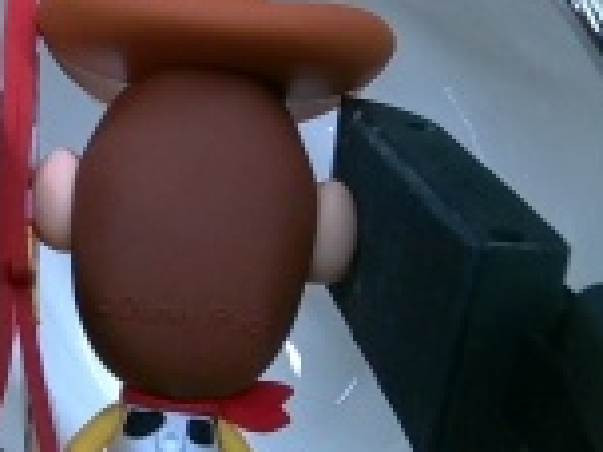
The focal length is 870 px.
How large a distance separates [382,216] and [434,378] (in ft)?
0.058

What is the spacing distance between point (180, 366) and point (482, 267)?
0.094 ft

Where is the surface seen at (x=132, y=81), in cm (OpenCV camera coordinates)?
(-1.8, -1.6, 9.3)

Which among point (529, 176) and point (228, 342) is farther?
point (529, 176)

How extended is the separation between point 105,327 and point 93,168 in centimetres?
1.6

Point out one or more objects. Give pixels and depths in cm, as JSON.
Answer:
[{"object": "shiny bowl", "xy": [533, 21], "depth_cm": 15.1}]

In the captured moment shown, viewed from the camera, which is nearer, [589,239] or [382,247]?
[382,247]

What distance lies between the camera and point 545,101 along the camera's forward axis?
15.5 centimetres

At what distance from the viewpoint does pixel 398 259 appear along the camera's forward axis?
3.57 inches

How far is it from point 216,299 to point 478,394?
24mm

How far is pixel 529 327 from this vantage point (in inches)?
3.23

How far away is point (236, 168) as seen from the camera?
8.6cm

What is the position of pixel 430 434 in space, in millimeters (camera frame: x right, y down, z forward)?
(11, 19, 86)

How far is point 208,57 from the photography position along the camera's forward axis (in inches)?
3.49

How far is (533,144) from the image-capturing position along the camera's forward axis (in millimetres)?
158

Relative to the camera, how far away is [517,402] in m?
0.083

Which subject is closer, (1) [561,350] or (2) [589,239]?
(1) [561,350]

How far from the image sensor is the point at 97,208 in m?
0.085
